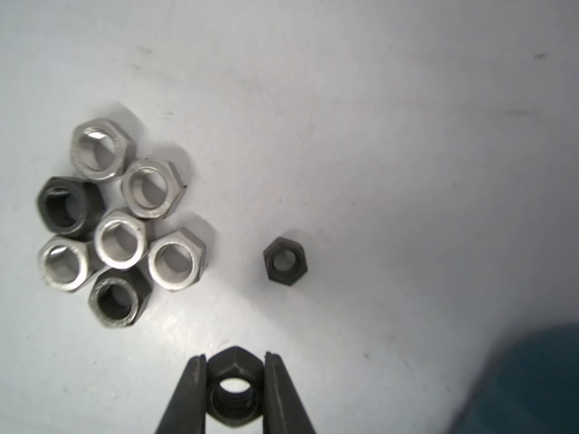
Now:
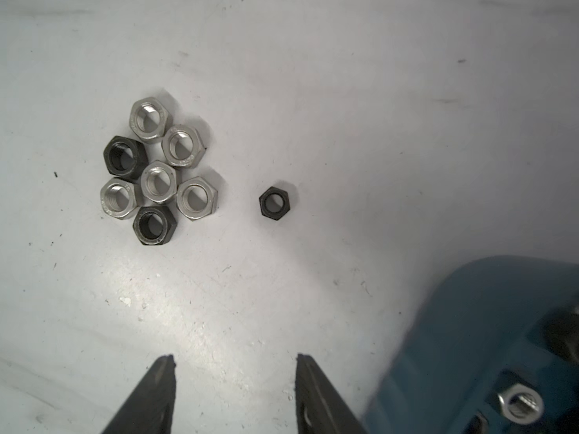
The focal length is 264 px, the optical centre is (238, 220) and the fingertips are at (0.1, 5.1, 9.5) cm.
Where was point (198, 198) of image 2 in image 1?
[179, 256]
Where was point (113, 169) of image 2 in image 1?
[54, 225]
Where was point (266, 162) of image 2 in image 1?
[271, 203]
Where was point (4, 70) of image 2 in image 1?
out of view
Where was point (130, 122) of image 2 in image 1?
[72, 156]
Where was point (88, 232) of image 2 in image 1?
[30, 303]
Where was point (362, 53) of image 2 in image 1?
[397, 45]
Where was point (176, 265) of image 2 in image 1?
[154, 342]
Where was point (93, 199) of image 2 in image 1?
[31, 260]
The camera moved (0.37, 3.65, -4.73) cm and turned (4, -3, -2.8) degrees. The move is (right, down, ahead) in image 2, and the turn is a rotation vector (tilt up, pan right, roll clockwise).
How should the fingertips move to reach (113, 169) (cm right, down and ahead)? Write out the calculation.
In image 1: (54, 225)
Lens distortion: small
Without the rotation = (54, 225) rotated by (-4, 3, 2.8) degrees = (73, 235)
Disparity in y = 235 − 169 = 66 px
Pixels from centre = 235 − 220 = 15 px
Depth = (focal length × move down − pixels from centre × move ahead) / disparity = (264 × 3.65 − 15 × (-4.73)) / 66 = (963.6 − (-70.95)) / 66 = 1034.55 / 66 = 15.7 cm
Right of the camera ≈ -7.5 cm
Down from the camera ≈ -2.8 cm
Offset = (right, down, depth) − fingertips = (-7.5, -2.8, 15.7) − (0.1, 5.1, 9.5) = (-7.6, -7.9, 6.2) cm
Between the fingers? no
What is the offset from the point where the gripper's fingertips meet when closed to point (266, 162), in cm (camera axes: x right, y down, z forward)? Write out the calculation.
In image 1: (271, 203)
Lens distortion: small
Without the rotation = (271, 203) rotated by (-4, 3, 2.8) degrees = (285, 223)
Disparity in y = 223 − 162 = 61 px
Pixels from centre = 223 − 220 = 3 px
Depth = (focal length × move down − pixels from centre × move ahead) / disparity = (264 × 3.65 − 3 × (-4.73)) / 61 = (963.6 − (-14.19)) / 61 = 977.79 / 61 = 16.0 cm
Right of the camera ≈ 1.7 cm
Down from the camera ≈ -3.3 cm
Offset = (right, down, depth) − fingertips = (1.7, -3.3, 16.0) − (0.1, 5.1, 9.5) = (1.6, -8.4, 6.5) cm
Between the fingers? no
